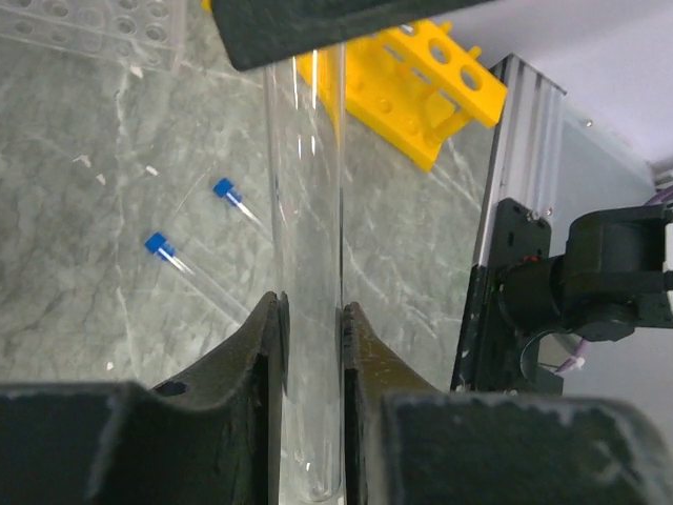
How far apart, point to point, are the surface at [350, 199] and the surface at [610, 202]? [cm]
approx. 36.2 cm
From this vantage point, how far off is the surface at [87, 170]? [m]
approx. 0.288 m
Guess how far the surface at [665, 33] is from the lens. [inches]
approx. 17.9 in
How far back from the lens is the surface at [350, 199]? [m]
approx. 0.376 m
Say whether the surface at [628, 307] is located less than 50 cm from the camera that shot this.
yes
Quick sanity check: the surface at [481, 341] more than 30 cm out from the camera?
yes
